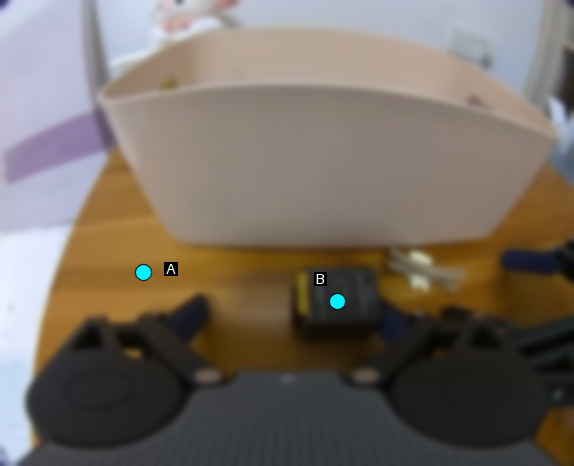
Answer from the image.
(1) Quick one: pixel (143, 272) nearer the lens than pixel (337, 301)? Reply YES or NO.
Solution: NO
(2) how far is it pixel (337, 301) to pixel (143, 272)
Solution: approx. 5.4 inches
